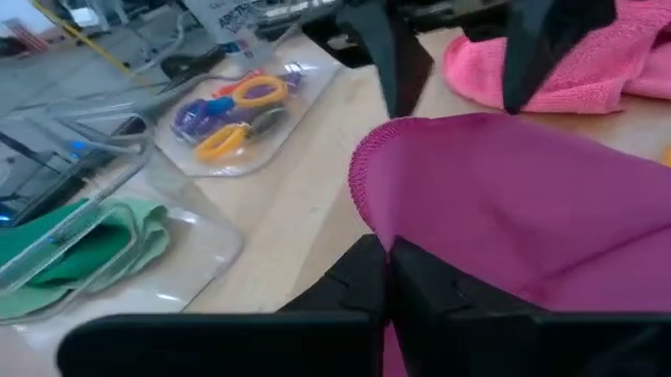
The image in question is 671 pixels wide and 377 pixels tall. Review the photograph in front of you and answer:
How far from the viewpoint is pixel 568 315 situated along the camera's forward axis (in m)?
0.03

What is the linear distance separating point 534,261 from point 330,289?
14.0 centimetres

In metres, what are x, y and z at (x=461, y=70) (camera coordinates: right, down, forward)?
(0.107, -0.107, 0.294)

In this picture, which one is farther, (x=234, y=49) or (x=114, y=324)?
(x=234, y=49)

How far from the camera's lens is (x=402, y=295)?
0.08 m

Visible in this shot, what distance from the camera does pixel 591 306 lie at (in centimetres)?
15.6

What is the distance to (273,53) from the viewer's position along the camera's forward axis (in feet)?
1.75

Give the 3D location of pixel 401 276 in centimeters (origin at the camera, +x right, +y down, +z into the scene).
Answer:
(1.4, 1.9, 7.9)

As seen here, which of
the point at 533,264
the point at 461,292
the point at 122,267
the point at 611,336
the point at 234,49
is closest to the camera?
the point at 611,336

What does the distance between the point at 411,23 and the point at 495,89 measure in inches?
4.32

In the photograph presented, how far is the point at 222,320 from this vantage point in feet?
0.11

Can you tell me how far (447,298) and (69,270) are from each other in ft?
1.07

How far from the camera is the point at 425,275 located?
0.07 meters

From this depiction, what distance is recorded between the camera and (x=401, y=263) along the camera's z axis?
0.08 metres

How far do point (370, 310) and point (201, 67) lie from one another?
0.64 m

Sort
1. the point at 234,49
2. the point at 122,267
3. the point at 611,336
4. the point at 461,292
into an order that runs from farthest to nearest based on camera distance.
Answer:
the point at 234,49 → the point at 122,267 → the point at 461,292 → the point at 611,336

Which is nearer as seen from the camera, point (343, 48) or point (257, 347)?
point (257, 347)

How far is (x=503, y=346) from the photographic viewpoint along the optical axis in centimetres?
3.9

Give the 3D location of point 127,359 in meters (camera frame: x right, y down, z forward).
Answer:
(-0.022, 0.017, 0.035)

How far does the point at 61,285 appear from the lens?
0.919 ft

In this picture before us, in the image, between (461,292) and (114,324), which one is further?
(461,292)

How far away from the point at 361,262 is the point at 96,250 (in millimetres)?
292

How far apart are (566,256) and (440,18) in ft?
0.48
